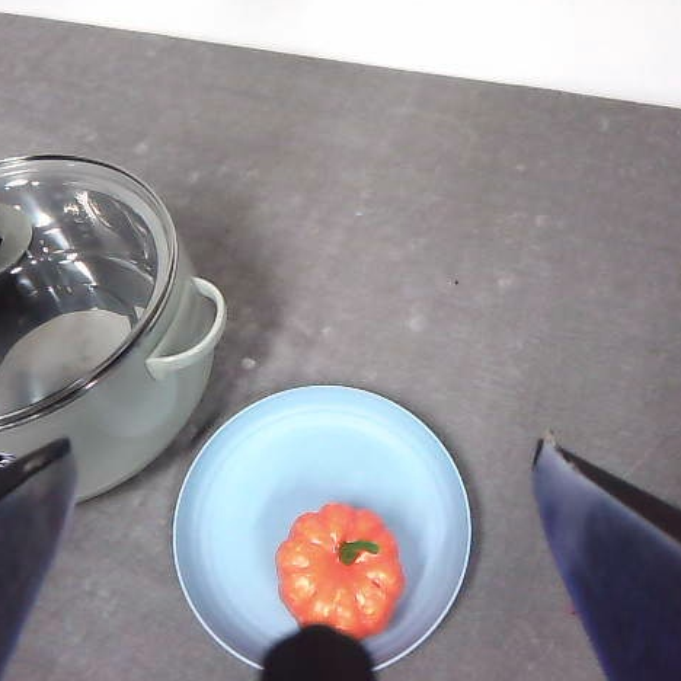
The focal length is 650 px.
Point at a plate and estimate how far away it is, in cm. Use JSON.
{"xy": [268, 478], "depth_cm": 48.0}
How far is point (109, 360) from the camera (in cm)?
39.2
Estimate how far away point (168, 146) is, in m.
0.703
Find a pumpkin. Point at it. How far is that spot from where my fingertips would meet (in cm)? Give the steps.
Where the fingertips would meet: at (306, 456), depth: about 13.4 cm
Pumpkin: at (341, 568), depth: about 39.0 cm
Forward = object depth - fingertip depth = 39.0 - 13.4 = 25.6 cm
Right of the fingertips: about 2.0 cm
Down from the fingertips: about 11.6 cm
Straight-line distance = sqrt(forward^2 + right^2 + down^2) = sqrt(25.6^2 + 2.0^2 + 11.6^2) = 28.2 cm
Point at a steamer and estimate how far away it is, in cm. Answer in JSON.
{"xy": [144, 405], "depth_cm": 42.7}
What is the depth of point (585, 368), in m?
0.517
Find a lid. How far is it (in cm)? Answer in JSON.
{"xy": [77, 317], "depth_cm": 54.4}
